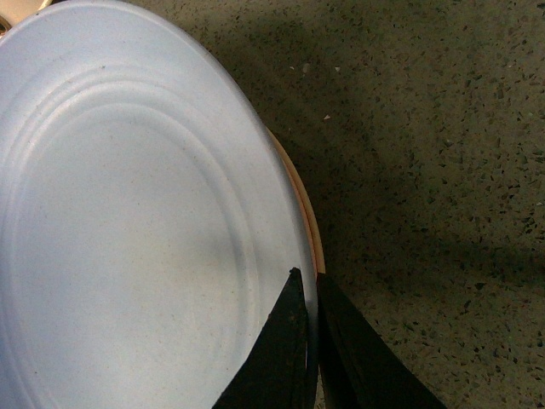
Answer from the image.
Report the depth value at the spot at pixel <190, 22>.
approximately 22.9 centimeters
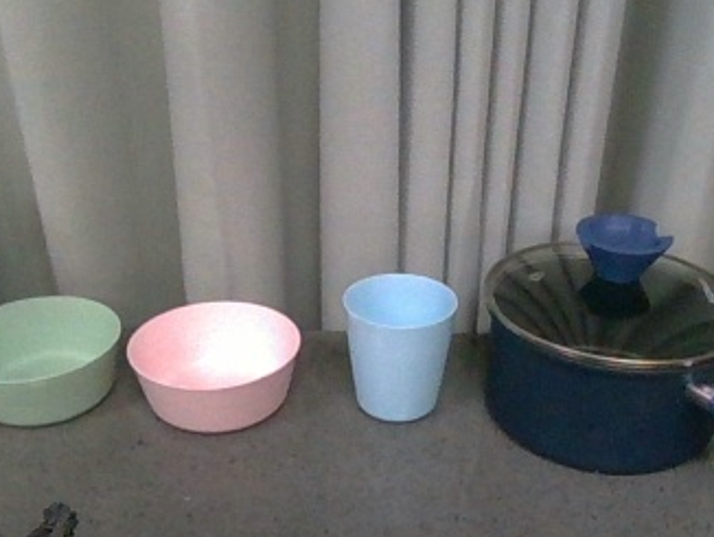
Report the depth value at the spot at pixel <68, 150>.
approximately 65.3 centimeters
